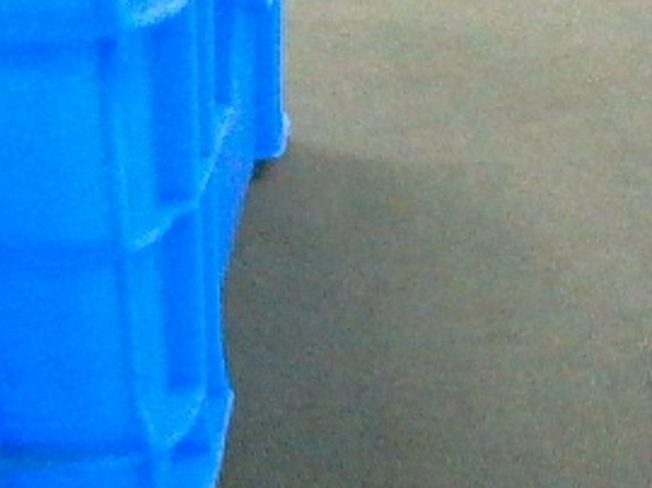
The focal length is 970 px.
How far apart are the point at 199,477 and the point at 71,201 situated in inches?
3.60

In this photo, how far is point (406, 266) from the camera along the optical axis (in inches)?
15.80

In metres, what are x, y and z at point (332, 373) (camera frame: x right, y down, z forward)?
(0.002, 0.044, 0.327)

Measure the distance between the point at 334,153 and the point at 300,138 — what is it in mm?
28

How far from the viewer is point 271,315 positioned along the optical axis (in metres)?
0.36

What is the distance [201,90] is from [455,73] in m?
0.46

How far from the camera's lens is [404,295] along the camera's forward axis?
37.7 cm

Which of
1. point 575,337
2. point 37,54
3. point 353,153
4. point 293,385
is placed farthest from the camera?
point 353,153

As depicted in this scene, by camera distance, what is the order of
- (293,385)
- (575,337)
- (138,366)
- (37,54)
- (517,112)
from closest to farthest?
(37,54) < (138,366) < (293,385) < (575,337) < (517,112)

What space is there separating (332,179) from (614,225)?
136 millimetres

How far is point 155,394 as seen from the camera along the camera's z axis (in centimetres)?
23.5

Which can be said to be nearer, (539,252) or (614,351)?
(614,351)

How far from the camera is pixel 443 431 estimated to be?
11.84 inches

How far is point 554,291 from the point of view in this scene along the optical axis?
386mm

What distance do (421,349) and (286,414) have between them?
63 millimetres

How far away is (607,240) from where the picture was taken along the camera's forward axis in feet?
1.41

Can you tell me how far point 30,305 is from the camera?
210 millimetres

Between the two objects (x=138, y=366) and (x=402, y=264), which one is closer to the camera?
(x=138, y=366)

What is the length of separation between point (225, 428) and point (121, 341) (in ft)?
0.23

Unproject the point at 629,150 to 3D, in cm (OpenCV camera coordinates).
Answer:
(16.6, -5.0, 54.0)

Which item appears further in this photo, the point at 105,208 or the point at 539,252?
the point at 539,252

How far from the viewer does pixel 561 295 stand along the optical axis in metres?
0.38

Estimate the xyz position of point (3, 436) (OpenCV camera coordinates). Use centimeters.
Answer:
(-7.7, 4.6, 22.6)
